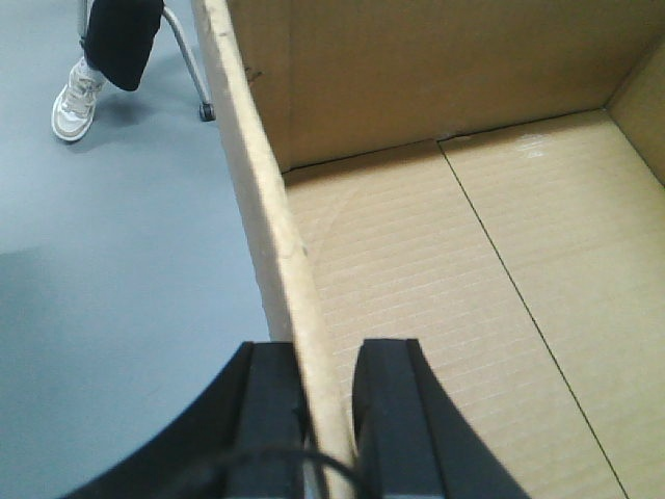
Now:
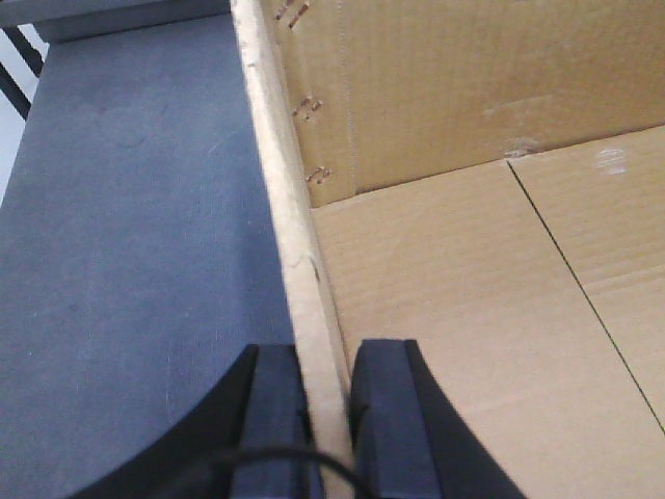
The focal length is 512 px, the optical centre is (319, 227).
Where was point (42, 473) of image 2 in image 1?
out of view
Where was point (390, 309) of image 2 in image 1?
[325, 284]
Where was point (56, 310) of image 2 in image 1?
out of view
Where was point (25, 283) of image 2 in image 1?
out of view
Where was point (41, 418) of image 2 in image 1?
out of view
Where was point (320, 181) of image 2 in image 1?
hidden
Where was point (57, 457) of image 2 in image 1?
out of view
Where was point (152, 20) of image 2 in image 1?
out of view
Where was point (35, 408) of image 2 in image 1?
out of view
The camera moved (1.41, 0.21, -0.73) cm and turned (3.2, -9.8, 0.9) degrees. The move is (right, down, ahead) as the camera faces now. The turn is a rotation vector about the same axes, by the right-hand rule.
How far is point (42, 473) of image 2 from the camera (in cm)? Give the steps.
In image 1: out of view, so can't triangulate
Estimated depth ≈ 41.8 cm
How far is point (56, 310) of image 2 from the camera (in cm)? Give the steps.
In image 1: out of view, so can't triangulate
Estimated depth ≈ 51.2 cm
